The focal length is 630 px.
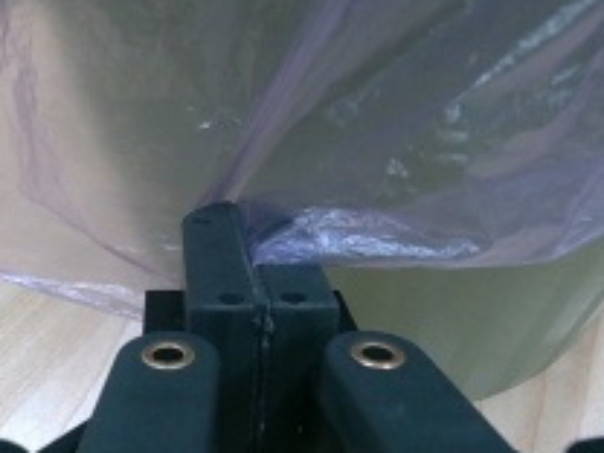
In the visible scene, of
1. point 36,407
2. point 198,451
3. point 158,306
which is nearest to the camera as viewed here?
point 198,451

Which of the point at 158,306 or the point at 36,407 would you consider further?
the point at 36,407

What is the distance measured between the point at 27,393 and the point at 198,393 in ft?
0.503

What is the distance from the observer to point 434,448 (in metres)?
0.063

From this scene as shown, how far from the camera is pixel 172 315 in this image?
9.4cm

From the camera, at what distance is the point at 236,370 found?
86 mm

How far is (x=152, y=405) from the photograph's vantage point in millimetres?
65

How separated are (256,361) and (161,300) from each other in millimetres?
20

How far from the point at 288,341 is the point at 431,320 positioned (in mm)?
73

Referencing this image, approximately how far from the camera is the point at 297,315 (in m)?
0.086

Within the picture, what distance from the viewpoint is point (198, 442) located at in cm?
6.0

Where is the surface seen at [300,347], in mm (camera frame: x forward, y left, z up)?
(87, 0, -16)

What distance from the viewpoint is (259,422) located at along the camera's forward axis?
0.089 m

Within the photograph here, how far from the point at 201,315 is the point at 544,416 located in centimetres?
14.6

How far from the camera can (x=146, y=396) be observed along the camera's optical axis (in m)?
0.066

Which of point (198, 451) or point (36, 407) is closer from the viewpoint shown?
point (198, 451)

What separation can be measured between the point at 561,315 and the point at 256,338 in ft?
0.357

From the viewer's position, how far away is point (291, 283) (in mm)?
93

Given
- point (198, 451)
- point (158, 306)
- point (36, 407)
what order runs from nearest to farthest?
point (198, 451) < point (158, 306) < point (36, 407)

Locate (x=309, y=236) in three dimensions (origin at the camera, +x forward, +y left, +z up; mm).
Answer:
(103, -1, -2)

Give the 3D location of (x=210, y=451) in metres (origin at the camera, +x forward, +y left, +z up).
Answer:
(0.061, 0.009, -0.022)
